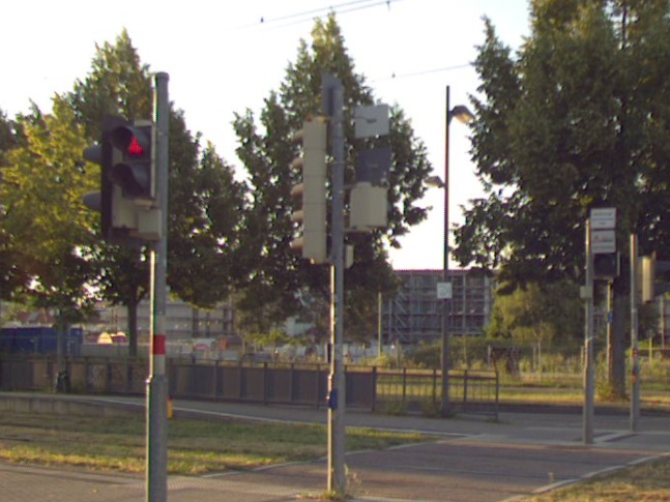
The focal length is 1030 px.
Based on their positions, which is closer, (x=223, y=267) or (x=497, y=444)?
(x=497, y=444)

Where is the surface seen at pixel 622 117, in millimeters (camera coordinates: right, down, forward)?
(7872, -3510, 28087)

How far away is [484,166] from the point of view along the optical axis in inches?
1223

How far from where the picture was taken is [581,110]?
27692 mm

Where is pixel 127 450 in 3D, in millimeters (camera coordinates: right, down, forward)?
(-2952, 2782, 14782)

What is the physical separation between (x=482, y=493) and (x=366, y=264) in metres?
25.6

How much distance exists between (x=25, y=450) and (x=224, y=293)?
22.5 metres

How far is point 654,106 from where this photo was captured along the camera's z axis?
27772mm

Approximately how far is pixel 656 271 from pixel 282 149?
60.4 ft

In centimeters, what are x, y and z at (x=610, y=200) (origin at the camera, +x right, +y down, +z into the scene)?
(763, -137, 2837)

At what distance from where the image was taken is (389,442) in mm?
15498

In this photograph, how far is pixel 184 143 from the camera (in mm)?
40018

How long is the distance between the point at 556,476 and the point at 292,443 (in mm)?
5169

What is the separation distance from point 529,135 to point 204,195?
55.2ft

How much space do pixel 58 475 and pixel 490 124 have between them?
71.3 feet

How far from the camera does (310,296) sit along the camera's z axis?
3626 cm

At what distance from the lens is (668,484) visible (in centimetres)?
1032

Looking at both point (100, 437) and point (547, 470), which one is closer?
point (547, 470)

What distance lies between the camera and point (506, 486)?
10767 millimetres

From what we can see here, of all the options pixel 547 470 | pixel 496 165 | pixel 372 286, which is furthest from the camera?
pixel 372 286

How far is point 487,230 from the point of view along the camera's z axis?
33.1 meters

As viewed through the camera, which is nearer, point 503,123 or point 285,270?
point 503,123

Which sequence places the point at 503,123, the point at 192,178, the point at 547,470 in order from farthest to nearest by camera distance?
the point at 192,178
the point at 503,123
the point at 547,470
